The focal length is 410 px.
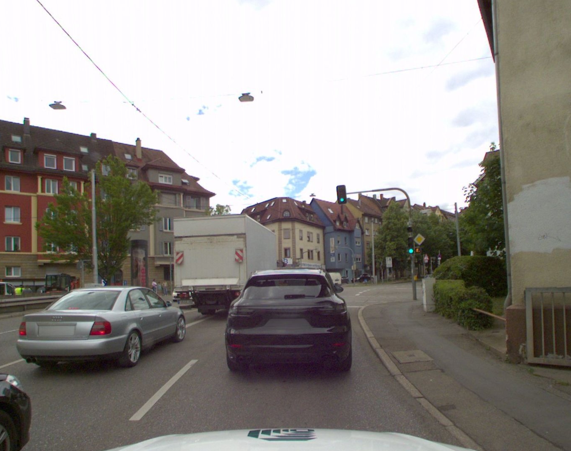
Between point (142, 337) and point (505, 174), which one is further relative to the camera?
point (142, 337)

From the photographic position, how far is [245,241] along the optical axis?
13.5 metres

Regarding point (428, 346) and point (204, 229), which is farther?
point (204, 229)

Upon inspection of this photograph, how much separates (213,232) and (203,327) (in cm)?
335

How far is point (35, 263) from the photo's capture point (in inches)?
1754

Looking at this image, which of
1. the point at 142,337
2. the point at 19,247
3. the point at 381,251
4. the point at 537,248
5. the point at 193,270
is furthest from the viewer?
the point at 381,251

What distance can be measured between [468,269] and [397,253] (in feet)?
162

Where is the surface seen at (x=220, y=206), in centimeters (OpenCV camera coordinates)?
(-848, -225, 5277)

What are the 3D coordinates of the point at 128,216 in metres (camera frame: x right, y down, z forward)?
(-11.12, -0.56, 28.79)

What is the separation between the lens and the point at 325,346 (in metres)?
5.69

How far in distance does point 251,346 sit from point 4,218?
160 ft

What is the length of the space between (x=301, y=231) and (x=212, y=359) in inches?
2569

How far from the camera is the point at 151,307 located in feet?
26.1

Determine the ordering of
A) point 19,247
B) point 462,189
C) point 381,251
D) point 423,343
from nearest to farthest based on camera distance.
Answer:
1. point 423,343
2. point 462,189
3. point 19,247
4. point 381,251

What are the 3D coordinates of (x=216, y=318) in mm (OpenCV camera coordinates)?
(-2481, 3257, 14087)

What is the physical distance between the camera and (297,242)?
70254 millimetres

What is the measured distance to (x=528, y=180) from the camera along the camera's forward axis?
647 cm

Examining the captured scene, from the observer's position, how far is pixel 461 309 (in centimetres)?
889

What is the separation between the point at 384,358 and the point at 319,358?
174cm

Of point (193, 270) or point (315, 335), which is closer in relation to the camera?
point (315, 335)

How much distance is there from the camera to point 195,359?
7111 millimetres

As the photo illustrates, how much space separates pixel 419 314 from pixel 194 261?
7414 mm

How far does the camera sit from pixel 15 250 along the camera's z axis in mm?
49366
